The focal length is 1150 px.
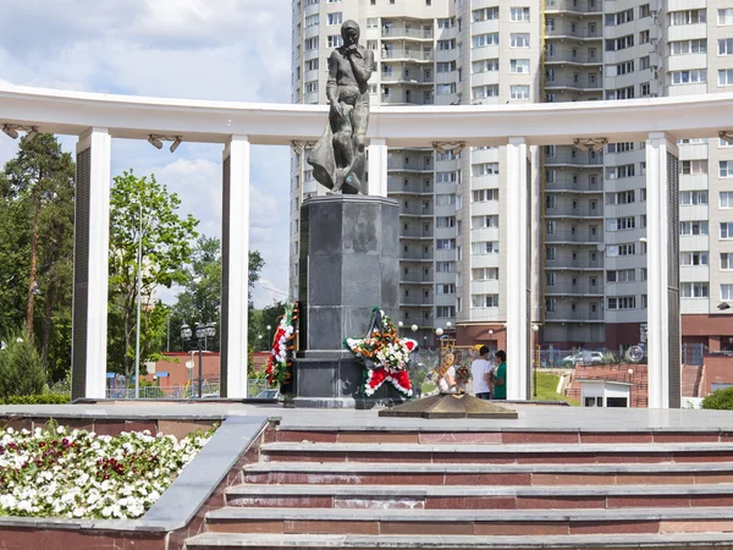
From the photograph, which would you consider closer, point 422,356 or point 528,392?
point 528,392

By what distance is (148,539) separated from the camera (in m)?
9.70

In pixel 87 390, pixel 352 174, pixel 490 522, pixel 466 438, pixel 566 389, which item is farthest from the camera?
pixel 566 389

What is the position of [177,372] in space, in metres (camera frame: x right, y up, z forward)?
(-12.56, -6.46, 76.56)

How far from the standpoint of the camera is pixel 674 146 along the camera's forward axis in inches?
1113

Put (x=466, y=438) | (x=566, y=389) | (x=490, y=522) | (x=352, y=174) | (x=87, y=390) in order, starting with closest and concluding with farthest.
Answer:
(x=490, y=522) → (x=466, y=438) → (x=352, y=174) → (x=87, y=390) → (x=566, y=389)

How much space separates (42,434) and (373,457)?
4.20 metres

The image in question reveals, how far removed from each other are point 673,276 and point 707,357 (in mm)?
35273

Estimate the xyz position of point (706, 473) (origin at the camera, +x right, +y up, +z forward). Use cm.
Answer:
(352, -205, 1190)

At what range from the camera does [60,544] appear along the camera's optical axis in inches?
391

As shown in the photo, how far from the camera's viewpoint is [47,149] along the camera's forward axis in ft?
212

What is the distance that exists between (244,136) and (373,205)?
10.5 metres

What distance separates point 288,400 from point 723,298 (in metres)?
57.5

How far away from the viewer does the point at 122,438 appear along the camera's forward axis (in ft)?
43.0

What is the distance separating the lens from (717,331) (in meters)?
69.9

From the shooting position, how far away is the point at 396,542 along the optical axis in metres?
10.2

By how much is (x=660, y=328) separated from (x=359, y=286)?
11951mm

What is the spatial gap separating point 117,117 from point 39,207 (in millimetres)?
37500

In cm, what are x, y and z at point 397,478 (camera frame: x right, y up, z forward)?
(32, -206, 1168)

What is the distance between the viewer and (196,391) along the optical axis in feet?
177

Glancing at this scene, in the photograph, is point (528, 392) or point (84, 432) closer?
point (84, 432)

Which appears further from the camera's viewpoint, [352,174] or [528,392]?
[528,392]

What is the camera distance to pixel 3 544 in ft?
33.1
